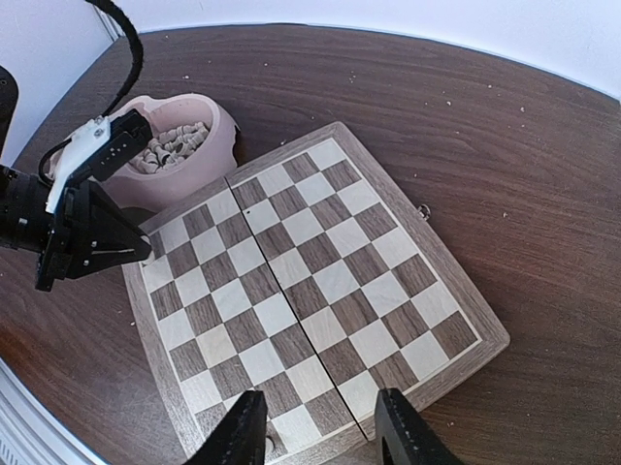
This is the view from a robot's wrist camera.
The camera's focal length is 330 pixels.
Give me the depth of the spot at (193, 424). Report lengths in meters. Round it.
0.23 meters

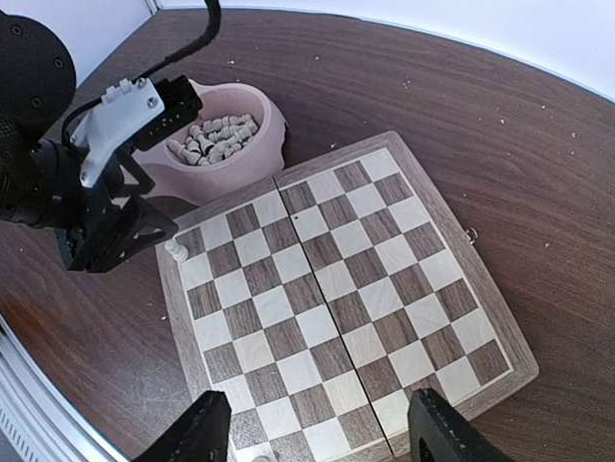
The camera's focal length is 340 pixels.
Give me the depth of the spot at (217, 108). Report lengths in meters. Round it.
0.41 meters

